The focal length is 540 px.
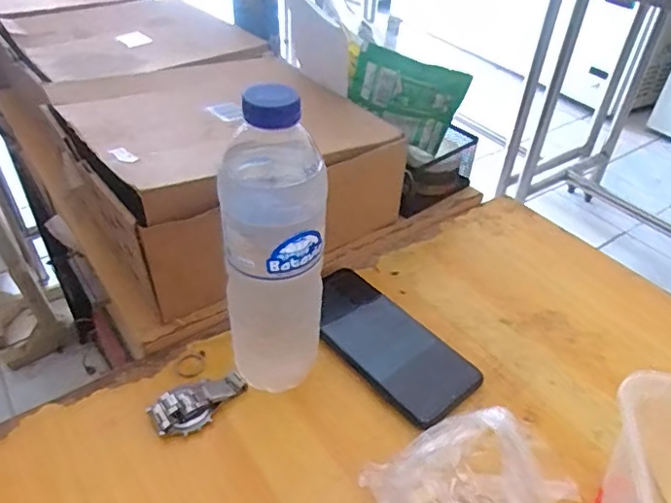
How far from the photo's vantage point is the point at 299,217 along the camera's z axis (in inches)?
12.13

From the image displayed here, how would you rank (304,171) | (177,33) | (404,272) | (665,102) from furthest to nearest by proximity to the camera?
(665,102)
(177,33)
(404,272)
(304,171)

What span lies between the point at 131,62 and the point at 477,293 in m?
0.497

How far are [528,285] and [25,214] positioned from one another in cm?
180.4

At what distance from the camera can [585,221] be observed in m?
1.939

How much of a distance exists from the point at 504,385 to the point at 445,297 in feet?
0.330

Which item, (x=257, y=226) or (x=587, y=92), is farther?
(x=587, y=92)

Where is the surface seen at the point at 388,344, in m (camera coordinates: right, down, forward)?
(0.044, 0.077, 0.451)

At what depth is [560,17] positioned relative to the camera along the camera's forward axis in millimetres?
1357

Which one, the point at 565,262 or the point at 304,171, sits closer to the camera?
the point at 304,171

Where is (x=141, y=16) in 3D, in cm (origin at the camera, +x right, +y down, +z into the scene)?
(-25.9, -31.3, 72.3)

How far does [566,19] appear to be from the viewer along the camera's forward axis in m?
1.354

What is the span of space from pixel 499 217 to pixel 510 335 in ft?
0.570

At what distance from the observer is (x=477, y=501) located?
32.5 centimetres

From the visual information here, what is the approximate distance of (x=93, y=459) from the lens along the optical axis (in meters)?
0.368

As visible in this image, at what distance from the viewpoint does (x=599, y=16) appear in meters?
2.295

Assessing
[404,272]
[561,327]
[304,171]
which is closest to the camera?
[304,171]

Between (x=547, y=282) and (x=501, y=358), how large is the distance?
116mm

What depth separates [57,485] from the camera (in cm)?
35.6

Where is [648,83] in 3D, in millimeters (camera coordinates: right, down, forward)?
(1339, -719, 2322)

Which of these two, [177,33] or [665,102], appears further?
[665,102]

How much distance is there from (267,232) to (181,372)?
6.87 inches

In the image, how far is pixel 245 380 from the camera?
41.2 cm
